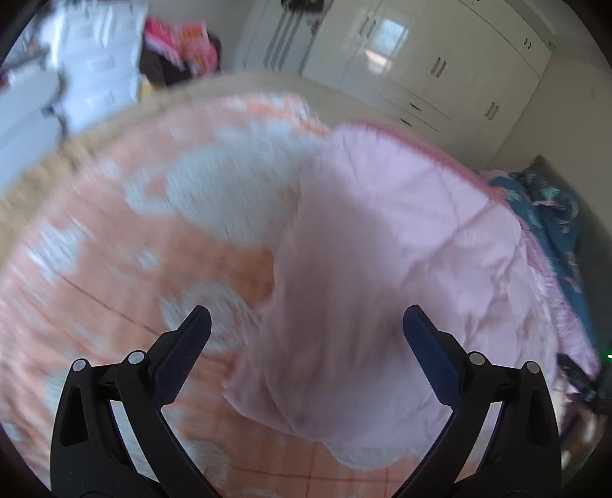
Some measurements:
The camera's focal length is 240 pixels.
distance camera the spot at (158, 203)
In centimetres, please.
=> 21.2 centimetres.
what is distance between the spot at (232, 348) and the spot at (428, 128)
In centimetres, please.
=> 267.6 centimetres.
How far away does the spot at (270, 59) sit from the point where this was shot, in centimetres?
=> 222.8 centimetres.
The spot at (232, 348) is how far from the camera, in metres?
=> 0.162 metres.
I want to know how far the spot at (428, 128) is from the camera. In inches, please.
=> 80.8 inches.
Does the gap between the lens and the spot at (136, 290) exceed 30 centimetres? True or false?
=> False.
